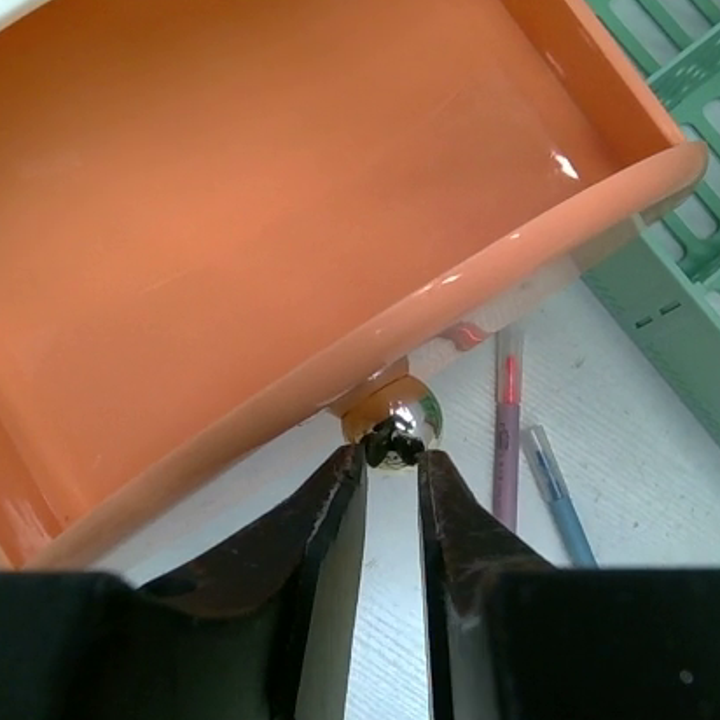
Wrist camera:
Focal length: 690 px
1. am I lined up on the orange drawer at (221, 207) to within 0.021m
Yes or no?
No.
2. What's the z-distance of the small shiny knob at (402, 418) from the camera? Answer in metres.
About 0.151m.
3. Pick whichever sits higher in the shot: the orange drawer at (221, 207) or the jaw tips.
The orange drawer at (221, 207).
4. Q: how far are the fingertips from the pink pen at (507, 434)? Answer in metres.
About 0.213m.
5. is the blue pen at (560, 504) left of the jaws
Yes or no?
No.
